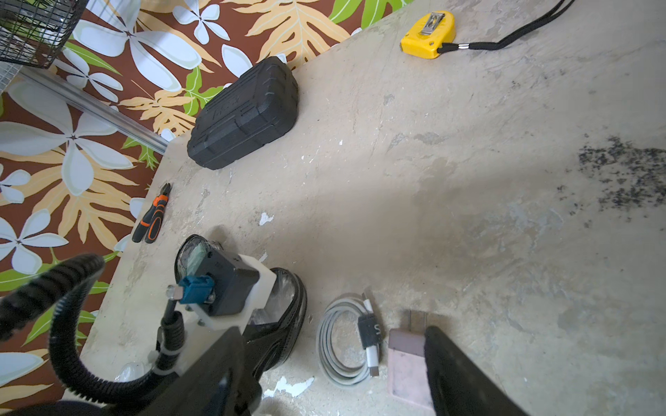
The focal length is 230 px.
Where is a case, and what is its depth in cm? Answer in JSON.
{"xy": [250, 113], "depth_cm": 38.8}
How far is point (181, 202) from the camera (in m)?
0.563
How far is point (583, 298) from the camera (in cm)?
16.2
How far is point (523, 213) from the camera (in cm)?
19.8
